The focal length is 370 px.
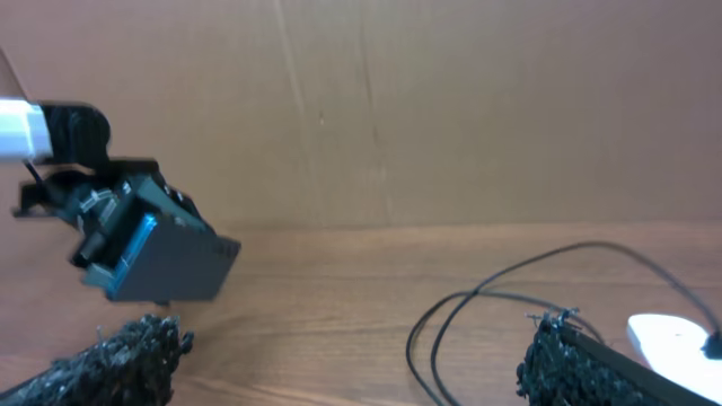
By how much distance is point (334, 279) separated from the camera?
0.614m

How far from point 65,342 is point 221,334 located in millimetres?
289

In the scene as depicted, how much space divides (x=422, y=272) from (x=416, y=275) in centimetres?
1.1

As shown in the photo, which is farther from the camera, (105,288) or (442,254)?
(442,254)

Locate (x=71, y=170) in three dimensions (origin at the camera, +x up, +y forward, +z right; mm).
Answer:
(34, 408, -321)

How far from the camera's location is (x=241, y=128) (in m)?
0.738

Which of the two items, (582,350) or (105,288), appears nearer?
(582,350)

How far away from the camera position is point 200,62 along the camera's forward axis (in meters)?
0.705

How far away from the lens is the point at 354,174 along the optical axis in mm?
715

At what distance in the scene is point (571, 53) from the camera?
535 mm

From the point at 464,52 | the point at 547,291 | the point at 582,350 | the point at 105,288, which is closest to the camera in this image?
the point at 582,350

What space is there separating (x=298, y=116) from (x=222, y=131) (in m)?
0.176

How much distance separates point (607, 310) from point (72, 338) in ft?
2.638

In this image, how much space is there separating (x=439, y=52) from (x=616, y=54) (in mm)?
251

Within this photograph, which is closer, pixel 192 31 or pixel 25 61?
pixel 192 31

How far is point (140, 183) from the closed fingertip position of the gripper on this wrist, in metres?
0.359

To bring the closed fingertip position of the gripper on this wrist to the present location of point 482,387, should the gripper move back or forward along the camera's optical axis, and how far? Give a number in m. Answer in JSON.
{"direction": "forward", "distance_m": 0.295}

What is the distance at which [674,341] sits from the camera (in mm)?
342

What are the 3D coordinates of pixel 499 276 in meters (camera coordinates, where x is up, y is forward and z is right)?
(-0.112, 0.543, 0.210)

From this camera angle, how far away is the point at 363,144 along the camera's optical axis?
685mm

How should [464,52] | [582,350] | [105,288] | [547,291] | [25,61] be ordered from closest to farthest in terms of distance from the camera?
[582,350], [105,288], [547,291], [464,52], [25,61]

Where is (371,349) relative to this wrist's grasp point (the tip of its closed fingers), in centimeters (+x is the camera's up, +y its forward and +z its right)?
(-15.3, 37.0, 1.8)

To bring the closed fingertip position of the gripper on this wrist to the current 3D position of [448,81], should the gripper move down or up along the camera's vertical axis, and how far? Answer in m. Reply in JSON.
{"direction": "up", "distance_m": 0.232}

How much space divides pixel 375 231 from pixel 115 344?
66.5cm

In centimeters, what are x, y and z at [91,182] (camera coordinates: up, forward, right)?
(2.2, 40.8, -29.9)

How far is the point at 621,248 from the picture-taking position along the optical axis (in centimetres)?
54.8

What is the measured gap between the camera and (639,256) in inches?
20.64
